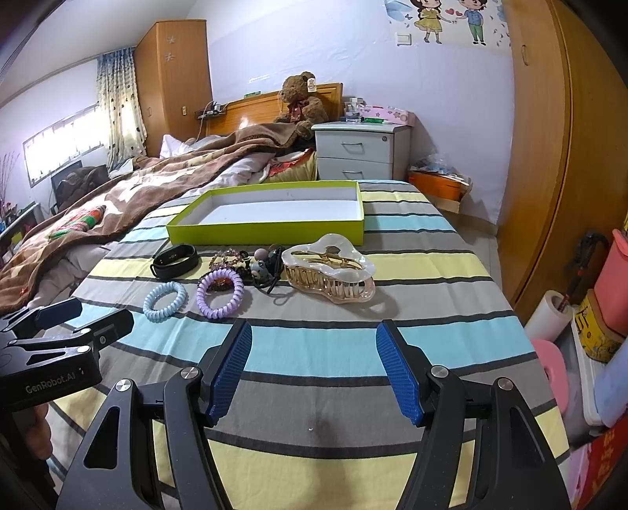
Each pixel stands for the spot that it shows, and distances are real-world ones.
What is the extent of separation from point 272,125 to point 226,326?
4.197 feet

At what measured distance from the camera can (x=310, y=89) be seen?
42.84 inches

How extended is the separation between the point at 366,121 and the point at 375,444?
52.35 inches

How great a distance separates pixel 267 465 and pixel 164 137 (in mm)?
2376

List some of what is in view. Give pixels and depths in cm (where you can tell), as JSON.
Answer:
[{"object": "black wristband", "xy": [176, 261]}, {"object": "purple coil hair tie", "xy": [220, 293]}, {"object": "green box", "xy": [267, 232], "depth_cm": 28.4}, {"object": "wooden wardrobe", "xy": [542, 157]}, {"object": "blue coil hair tie", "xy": [165, 301]}]

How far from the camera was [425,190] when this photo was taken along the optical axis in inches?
44.02

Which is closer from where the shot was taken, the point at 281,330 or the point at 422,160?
the point at 281,330

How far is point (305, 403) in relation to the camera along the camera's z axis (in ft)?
0.454

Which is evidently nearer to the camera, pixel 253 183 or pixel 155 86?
pixel 253 183

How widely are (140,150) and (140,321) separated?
2.838 m

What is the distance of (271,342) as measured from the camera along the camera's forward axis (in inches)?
7.14

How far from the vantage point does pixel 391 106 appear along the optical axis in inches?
45.86

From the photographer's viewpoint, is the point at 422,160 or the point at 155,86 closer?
the point at 422,160

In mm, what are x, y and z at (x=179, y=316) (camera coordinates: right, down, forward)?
(-130, 52, 207)

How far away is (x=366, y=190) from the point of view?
1.422 ft

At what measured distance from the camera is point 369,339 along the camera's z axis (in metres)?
0.177

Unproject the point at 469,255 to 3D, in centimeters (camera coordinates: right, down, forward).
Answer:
(18.9, -0.9, 24.8)

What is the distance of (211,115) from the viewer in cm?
176.8
